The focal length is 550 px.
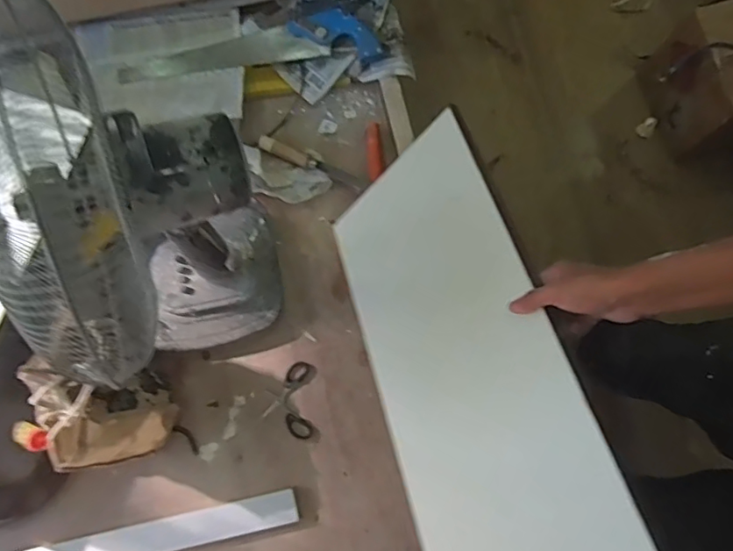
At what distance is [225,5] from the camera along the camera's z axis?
109.2cm

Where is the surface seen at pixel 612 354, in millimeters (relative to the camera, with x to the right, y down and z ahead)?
(405, 132, 934)

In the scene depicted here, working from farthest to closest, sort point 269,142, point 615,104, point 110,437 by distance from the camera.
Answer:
point 615,104 > point 269,142 > point 110,437

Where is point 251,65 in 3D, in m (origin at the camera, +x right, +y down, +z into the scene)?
(-0.227, -0.410, 1.083)

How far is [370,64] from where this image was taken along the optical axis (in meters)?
1.06

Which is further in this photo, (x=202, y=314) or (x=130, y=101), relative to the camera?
(x=130, y=101)

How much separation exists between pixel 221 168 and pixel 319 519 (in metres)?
0.63

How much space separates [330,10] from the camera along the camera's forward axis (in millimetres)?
1074

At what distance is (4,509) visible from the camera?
0.90 metres

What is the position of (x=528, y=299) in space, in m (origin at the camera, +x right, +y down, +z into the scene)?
(0.181, 0.028, 0.633)

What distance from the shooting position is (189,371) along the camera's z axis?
0.96m

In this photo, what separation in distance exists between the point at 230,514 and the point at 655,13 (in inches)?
65.16

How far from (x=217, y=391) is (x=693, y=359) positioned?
733 mm

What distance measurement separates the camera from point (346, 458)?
0.94 meters

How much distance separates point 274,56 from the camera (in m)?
1.08

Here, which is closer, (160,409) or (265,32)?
(160,409)

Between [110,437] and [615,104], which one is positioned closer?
[110,437]

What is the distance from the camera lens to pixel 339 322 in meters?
1.00

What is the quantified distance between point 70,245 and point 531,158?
1.21 m

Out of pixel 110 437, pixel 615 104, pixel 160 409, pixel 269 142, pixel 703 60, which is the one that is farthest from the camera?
pixel 615 104

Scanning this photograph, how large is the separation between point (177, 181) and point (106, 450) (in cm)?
47.3

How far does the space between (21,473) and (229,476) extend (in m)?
0.36

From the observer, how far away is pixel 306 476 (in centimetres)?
92.8
